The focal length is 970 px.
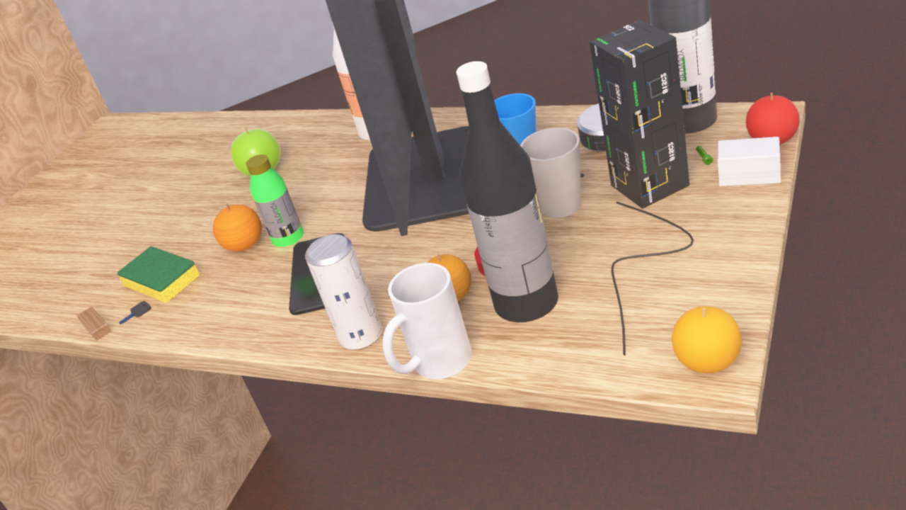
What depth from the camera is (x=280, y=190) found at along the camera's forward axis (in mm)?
1278

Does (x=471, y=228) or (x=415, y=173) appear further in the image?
(x=415, y=173)

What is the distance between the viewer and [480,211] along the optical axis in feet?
3.305

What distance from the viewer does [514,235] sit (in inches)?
40.11

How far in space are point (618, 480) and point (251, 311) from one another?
1082 millimetres

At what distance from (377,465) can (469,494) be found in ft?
0.805

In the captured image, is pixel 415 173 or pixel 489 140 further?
pixel 415 173

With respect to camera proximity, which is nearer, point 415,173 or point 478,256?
point 478,256

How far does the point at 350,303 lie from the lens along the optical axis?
107.4 cm

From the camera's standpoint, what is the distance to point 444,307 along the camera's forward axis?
1002 mm

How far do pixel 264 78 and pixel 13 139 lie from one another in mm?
2317

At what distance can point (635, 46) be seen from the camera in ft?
3.621

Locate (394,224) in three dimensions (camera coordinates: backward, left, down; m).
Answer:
(-1.289, 0.078, -0.041)

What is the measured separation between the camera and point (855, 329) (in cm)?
221.0

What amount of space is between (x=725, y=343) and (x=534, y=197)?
24.4 centimetres

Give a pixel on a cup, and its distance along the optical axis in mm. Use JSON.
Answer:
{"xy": [556, 171], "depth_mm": 1179}

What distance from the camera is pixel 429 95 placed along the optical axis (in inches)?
140.71

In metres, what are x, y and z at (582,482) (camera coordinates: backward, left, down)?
(-2.046, -0.273, 0.479)
